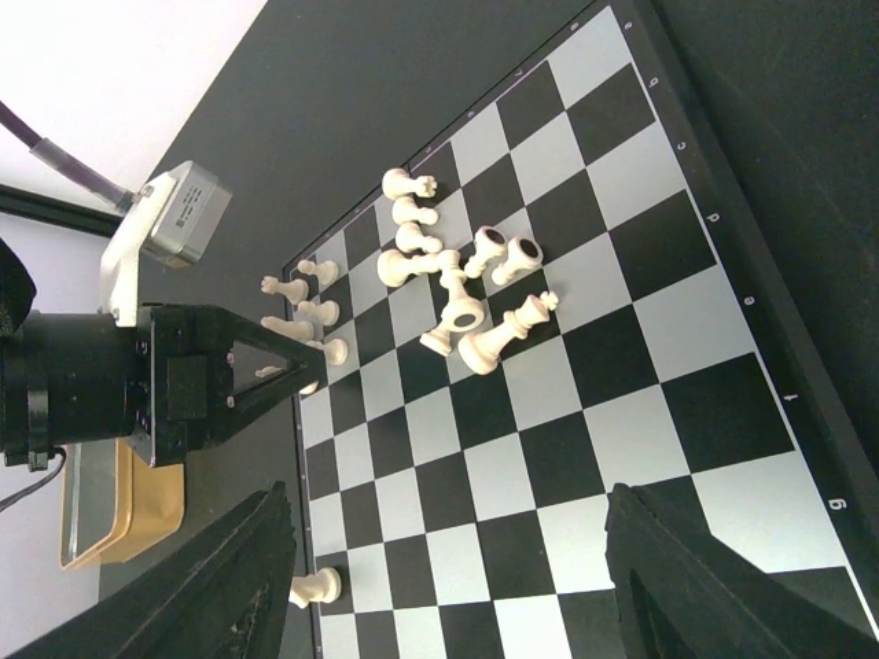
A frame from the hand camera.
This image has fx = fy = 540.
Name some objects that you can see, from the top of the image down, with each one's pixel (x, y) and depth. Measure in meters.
white chess piece: [397, 183], 0.287 m
white chess piece: [405, 209], 0.281 m
white chess piece: [409, 236], 0.275 m
white chess piece: [489, 243], 0.235 m
white chess piece: [525, 254], 0.221 m
white chess piece: [394, 268], 0.275 m
white chess piece: [327, 272], 0.336 m
white chess piece: [295, 291], 0.356 m
white chess piece: [328, 312], 0.328 m
white chess piece: [462, 313], 0.238 m
white chess piece: [437, 339], 0.249 m
white chess piece: [480, 352], 0.225 m
black and white chessboard: [460, 514], 0.239 m
white chess piece: [324, 586], 0.286 m

